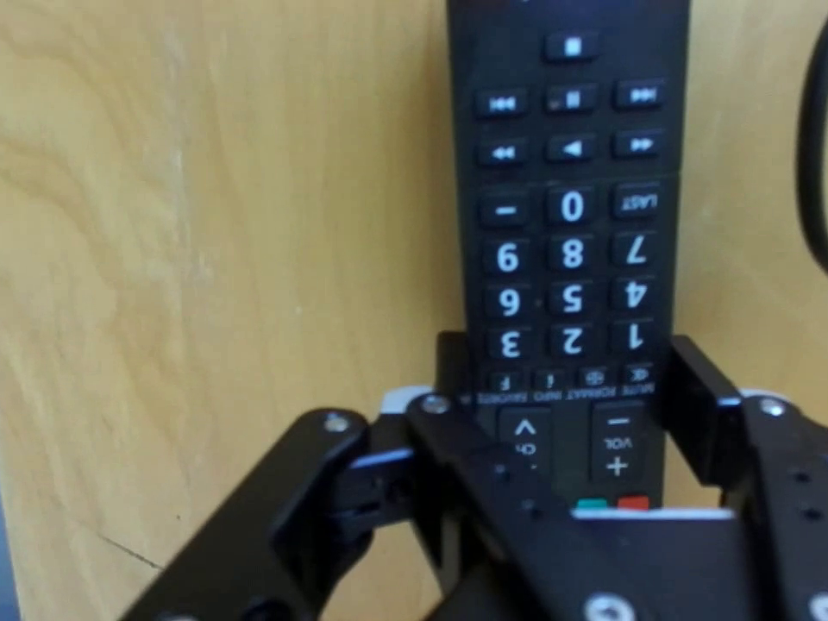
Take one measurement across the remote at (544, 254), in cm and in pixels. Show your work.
Physical span: about 4.7 cm
Edges: (462, 254), (674, 254)
Span in the image = 674 - 462 = 212 px
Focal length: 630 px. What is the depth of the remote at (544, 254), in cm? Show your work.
Distance = focal length * physical span / span in the image = 630 * 4.7 / 212 = 14.0 cm
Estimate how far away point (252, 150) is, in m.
0.167
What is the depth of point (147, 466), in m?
0.204
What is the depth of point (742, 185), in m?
0.161
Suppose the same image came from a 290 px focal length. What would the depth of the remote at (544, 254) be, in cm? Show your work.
Distance = focal length * physical span / span in the image = 290 * 4.7 / 212 = 6.4 cm
